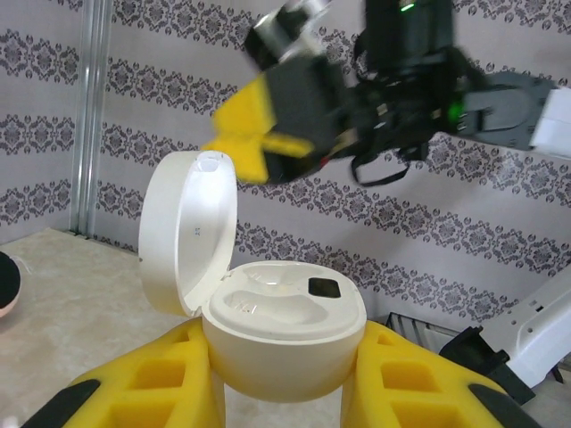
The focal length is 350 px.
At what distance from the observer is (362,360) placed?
70mm

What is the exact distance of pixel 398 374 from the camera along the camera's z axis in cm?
7.0

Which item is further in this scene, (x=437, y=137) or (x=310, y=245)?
(x=310, y=245)

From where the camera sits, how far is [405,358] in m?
0.07

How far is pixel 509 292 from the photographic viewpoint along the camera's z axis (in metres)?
0.68

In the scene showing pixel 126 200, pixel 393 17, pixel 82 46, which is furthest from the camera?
pixel 126 200

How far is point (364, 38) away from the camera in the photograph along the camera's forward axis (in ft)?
0.94

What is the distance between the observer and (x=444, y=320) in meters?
0.72

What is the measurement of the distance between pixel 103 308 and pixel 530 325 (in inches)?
22.34

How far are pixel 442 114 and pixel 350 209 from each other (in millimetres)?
416

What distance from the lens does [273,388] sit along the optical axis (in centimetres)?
7.2

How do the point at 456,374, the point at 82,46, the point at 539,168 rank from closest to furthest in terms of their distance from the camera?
1. the point at 456,374
2. the point at 539,168
3. the point at 82,46

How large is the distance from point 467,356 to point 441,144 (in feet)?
1.27

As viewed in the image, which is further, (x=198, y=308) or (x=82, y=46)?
(x=82, y=46)

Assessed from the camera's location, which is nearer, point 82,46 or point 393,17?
point 393,17

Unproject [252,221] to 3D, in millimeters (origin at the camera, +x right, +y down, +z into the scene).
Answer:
(-57, 10, 751)

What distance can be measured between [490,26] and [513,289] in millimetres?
484

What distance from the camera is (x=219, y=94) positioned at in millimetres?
695

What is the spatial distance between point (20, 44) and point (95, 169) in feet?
0.92

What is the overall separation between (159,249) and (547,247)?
785 millimetres

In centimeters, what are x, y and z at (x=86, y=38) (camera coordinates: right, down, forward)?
(-38.4, -35.5, 69.1)

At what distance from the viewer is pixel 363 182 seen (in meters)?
0.68

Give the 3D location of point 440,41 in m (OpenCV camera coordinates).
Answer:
(0.129, -0.141, 0.278)
